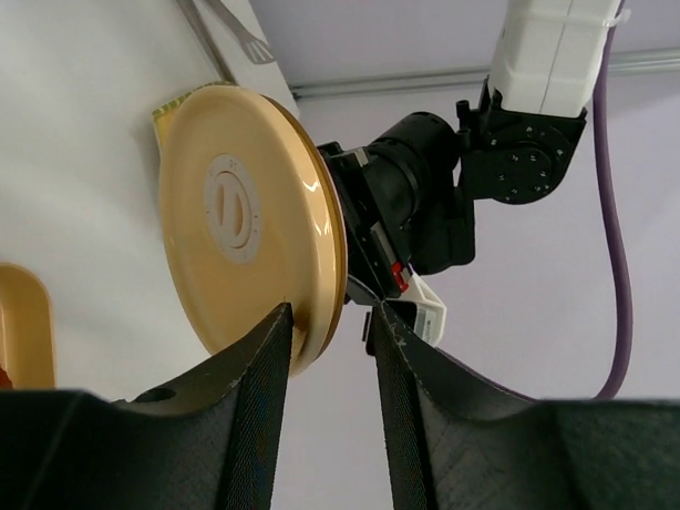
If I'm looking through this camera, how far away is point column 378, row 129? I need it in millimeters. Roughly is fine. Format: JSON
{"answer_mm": 876}
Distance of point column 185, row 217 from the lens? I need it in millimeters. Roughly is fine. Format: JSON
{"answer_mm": 187}
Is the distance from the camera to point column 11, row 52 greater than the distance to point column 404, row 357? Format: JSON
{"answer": true}
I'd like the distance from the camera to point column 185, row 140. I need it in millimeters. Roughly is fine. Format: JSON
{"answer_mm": 171}
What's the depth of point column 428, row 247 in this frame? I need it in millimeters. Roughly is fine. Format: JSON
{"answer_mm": 343}
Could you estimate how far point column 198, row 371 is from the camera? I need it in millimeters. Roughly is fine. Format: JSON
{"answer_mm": 91}
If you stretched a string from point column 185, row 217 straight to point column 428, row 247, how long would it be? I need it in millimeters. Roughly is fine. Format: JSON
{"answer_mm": 207}
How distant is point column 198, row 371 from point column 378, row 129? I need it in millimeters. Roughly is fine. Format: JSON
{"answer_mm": 840}
